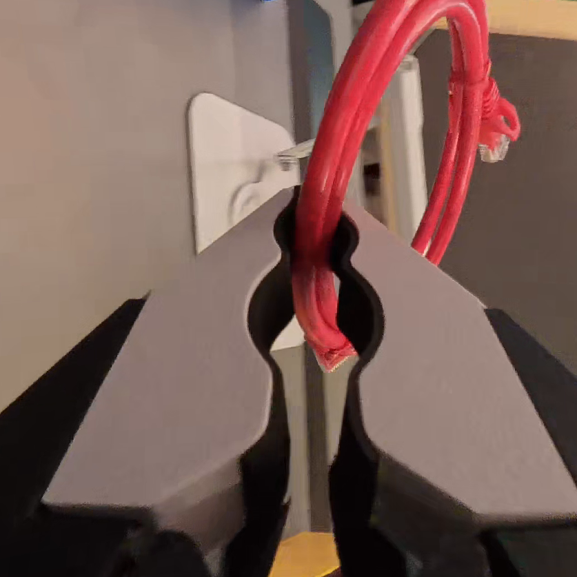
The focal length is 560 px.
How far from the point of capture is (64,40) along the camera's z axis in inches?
13.93

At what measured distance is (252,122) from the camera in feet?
1.723

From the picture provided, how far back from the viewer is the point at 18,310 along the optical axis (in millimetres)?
318

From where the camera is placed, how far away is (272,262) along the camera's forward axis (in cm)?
10.5

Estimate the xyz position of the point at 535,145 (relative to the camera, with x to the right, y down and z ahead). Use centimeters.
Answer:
(19.5, -11.4, 42.4)

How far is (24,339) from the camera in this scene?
32.1 centimetres

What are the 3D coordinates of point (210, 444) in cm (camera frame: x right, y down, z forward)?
(-1.0, 2.0, 7.3)

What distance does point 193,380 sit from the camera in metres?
0.082

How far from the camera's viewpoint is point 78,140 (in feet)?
1.178

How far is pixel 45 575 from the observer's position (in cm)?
6.0

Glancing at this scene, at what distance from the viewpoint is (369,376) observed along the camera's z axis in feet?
0.268
